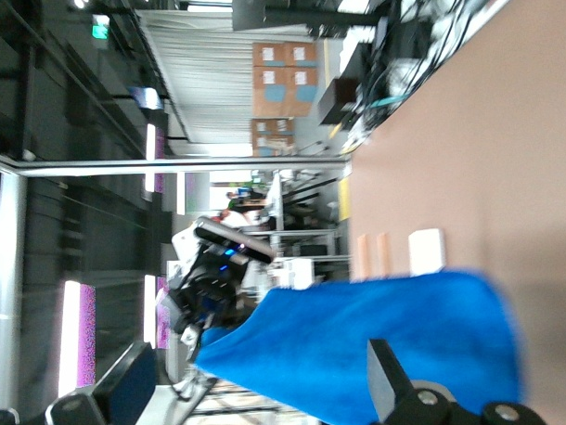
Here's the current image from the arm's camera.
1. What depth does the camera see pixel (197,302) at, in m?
Approximately 0.419 meters.
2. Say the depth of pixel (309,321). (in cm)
I'd say 25.6 centimeters.
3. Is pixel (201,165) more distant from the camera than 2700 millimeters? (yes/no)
no
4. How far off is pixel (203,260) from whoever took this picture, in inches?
17.1 inches.
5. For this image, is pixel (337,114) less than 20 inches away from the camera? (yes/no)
no
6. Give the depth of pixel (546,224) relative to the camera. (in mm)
Looks like 454 millimeters.
